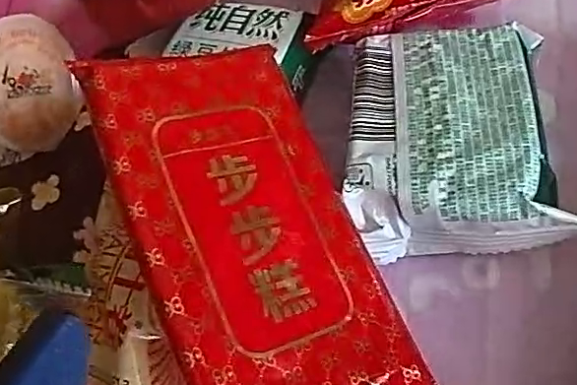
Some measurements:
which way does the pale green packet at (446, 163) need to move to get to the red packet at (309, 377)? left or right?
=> left
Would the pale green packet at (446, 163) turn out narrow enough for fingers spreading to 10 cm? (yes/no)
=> yes
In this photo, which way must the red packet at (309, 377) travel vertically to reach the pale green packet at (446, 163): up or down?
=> up
